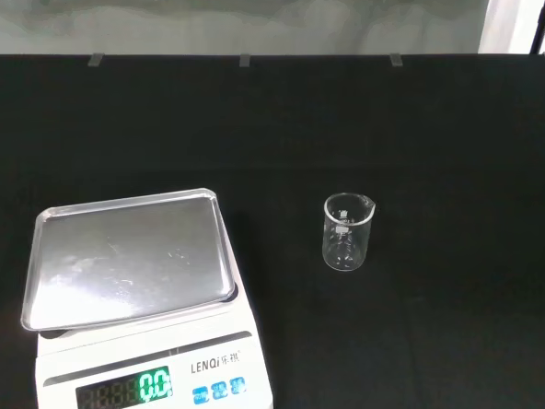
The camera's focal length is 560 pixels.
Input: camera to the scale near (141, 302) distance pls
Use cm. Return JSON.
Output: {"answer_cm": 51.6}
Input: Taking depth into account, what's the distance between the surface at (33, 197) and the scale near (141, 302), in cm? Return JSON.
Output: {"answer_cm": 29.8}
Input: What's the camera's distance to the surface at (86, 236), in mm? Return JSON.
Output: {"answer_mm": 576}
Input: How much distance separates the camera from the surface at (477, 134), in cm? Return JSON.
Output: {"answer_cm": 83.8}
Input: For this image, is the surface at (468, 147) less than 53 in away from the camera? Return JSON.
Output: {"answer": true}
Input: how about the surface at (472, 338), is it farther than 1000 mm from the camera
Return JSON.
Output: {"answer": false}
